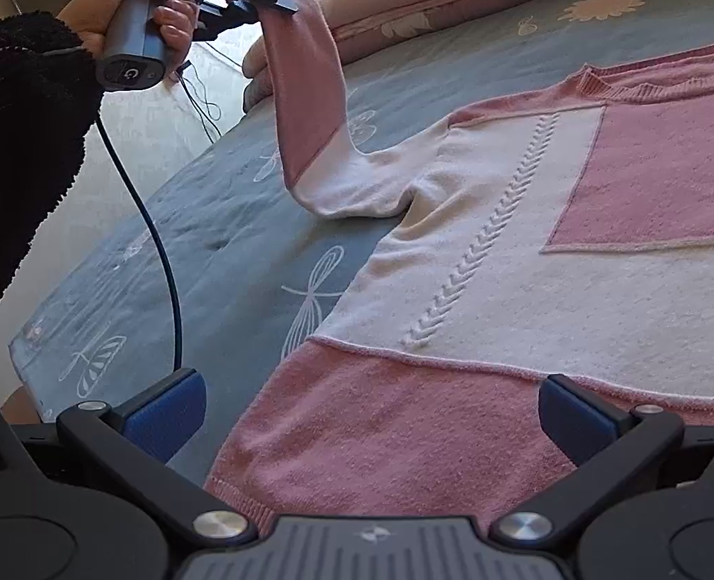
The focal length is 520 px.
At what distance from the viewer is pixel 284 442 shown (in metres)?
0.322

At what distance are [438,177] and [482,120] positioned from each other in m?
0.103

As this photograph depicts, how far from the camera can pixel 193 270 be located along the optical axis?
661mm

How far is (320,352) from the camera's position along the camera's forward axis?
1.208 ft

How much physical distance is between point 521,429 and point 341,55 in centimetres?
115.9

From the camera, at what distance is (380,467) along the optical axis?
0.269 meters

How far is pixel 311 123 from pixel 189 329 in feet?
0.827

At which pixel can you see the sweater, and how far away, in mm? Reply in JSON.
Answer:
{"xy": [634, 279], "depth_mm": 261}

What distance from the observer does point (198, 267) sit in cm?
66.0

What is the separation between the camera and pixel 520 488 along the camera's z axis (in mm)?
211

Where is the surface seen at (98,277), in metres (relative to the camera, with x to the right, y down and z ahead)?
(-0.516, -0.018, 0.945)

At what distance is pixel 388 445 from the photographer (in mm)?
280

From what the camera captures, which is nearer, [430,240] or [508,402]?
[508,402]

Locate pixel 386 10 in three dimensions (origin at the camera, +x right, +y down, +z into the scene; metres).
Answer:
(0.063, -0.635, 1.057)

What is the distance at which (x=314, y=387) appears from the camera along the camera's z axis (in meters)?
0.351

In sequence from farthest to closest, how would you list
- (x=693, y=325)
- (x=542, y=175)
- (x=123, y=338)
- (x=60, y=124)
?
1. (x=123, y=338)
2. (x=542, y=175)
3. (x=60, y=124)
4. (x=693, y=325)

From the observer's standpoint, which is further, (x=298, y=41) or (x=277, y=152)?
(x=277, y=152)

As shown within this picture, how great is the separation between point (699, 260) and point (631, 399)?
0.095 m
